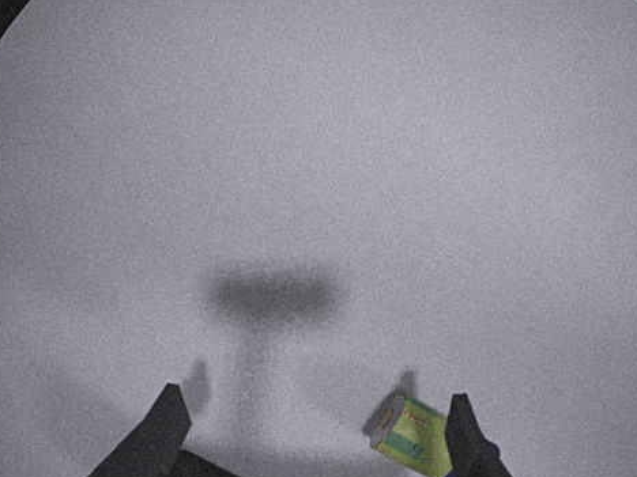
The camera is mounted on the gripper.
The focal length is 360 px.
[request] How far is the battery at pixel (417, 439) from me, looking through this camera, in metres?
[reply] Approximately 0.143 m.
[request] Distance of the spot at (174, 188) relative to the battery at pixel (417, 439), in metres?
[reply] Approximately 0.191 m.
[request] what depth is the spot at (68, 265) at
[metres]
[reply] Approximately 0.218 m.
